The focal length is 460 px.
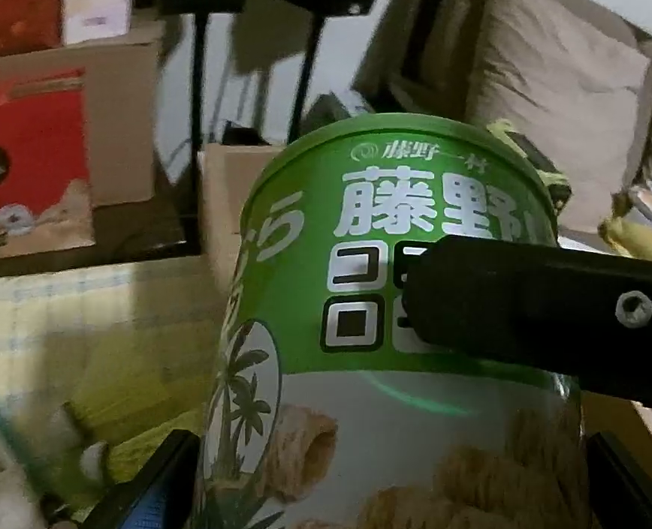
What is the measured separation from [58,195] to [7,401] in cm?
34.1

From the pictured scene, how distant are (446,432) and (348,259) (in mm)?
38

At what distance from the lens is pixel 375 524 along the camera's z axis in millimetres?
60

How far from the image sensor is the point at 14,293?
303 mm

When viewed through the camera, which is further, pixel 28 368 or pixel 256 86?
pixel 256 86

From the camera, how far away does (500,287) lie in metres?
0.068

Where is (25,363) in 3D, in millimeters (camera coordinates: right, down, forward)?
(-212, 61, 266)

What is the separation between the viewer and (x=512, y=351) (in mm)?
66

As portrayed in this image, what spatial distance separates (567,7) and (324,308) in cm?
106.9

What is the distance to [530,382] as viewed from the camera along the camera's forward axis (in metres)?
0.075

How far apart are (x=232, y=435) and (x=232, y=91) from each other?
0.982 metres

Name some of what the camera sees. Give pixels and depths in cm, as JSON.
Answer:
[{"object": "sofa", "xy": [546, 61], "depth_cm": 77.5}, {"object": "blurred shuttlecock", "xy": [95, 458], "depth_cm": 22.0}]

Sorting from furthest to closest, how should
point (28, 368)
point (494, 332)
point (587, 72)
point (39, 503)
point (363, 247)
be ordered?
point (587, 72) > point (28, 368) > point (39, 503) > point (363, 247) > point (494, 332)

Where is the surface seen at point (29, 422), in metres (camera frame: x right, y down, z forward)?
(-0.194, 0.092, 0.238)

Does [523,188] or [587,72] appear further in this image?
[587,72]

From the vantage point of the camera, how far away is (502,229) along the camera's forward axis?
0.098 m

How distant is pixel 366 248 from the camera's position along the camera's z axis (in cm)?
9.1

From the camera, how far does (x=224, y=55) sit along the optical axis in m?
0.890
